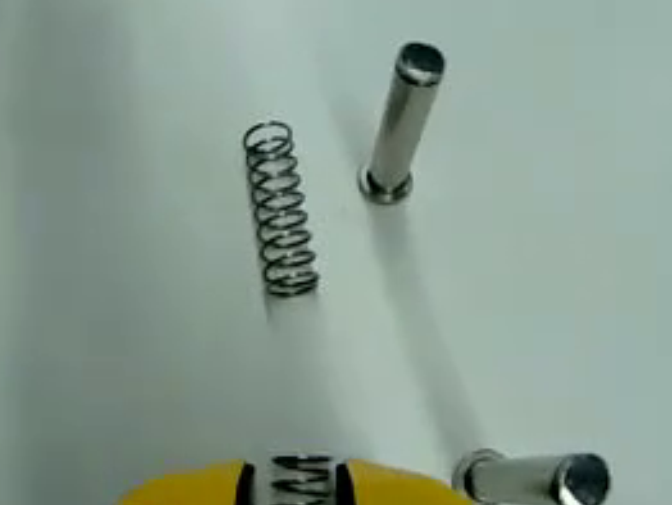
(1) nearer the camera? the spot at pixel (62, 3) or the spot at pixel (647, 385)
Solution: The spot at pixel (647, 385).
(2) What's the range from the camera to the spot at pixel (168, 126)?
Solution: About 0.172 m.
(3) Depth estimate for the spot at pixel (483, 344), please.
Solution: About 0.152 m.
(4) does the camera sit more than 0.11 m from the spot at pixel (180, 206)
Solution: Yep.
